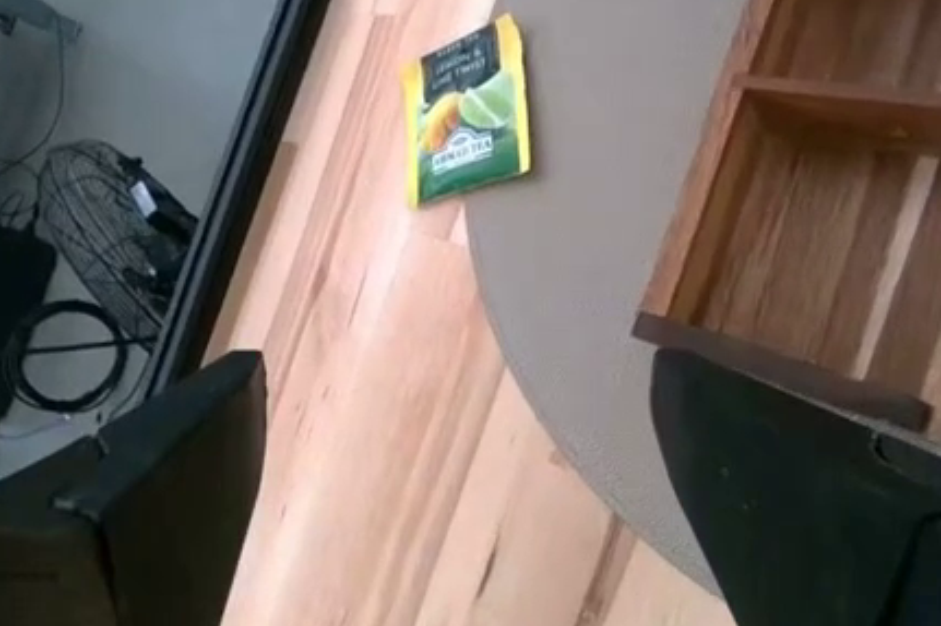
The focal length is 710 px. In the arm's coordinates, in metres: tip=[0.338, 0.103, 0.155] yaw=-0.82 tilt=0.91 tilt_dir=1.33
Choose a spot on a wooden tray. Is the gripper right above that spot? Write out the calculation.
Wooden tray: at (878, 147)
Where the gripper would land: (711, 461)
Offset right in the image: about 0.066 m
Offset up in the image: about 0.088 m
Image right, in the arm's axes = (cos(yaw), sin(yaw)) = (cos(-0.82), sin(-0.82)) = (0.682, -0.731)
Image up, in the arm's axes = (-sin(yaw), cos(yaw)) = (0.731, 0.682)
Move = offset right * image right + offset up * image up = 0.066 * (0.682, -0.731) + 0.088 * (0.731, 0.682) = (0.109, 0.012) m
Target = tip + move = (0.338, 0.103) + (0.109, 0.012) = (0.447, 0.115) m
Length of the move = sqrt(0.109^2 + 0.012^2) = 0.110 m
Lined up (within 0.02 m)? 0.110 >= 0.02, so no
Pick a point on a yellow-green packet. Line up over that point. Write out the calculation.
Yellow-green packet: at (466, 83)
Where the gripper would land: (711, 461)
Offset right in the image: about -0.078 m
Offset up in the image: about 0.169 m
Image right, in the arm's axes = (cos(yaw), sin(yaw)) = (cos(-0.82), sin(-0.82)) = (0.682, -0.731)
Image up, in the arm's axes = (-sin(yaw), cos(yaw)) = (0.731, 0.682)
Move = offset right * image right + offset up * image up = -0.078 * (0.682, -0.731) + 0.169 * (0.731, 0.682) = (0.070, 0.172) m
Target = tip + move = (0.338, 0.103) + (0.070, 0.172) = (0.408, 0.275) m
Length of the move = sqrt(0.070^2 + 0.172^2) = 0.186 m
Lined up before moving (within 0.02 m)? 0.186 >= 0.02, so no
